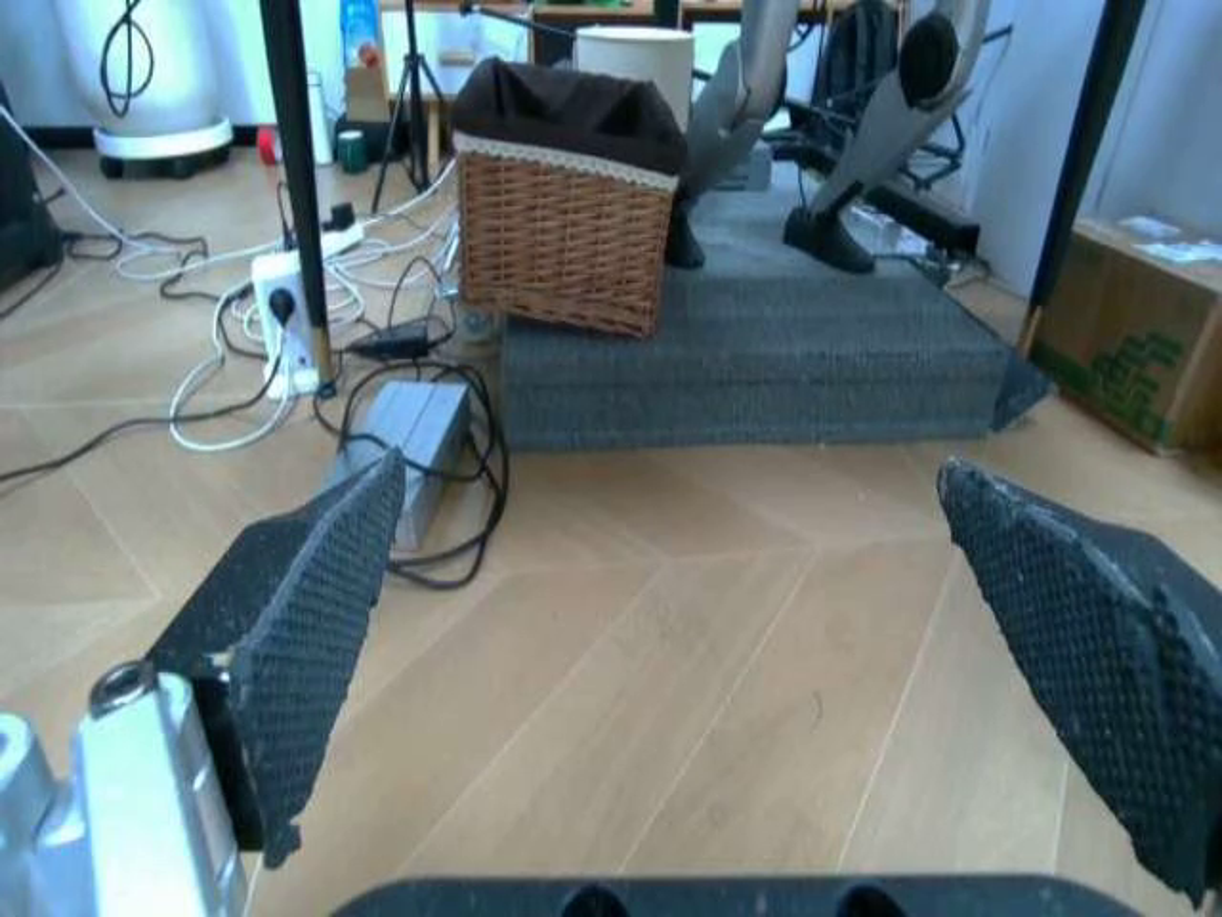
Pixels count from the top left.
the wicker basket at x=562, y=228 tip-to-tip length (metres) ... 0.288
